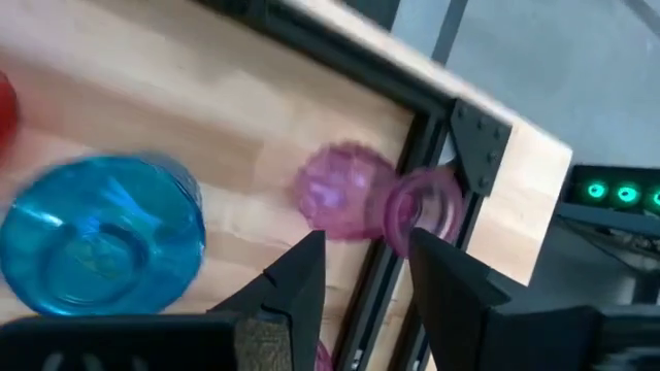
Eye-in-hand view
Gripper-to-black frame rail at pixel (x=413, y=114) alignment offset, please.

Right 4.7 cm; up 1.7 cm

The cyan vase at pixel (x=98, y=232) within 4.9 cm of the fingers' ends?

No

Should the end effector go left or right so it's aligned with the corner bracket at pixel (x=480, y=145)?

Right

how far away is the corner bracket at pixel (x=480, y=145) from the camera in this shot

25.3 cm

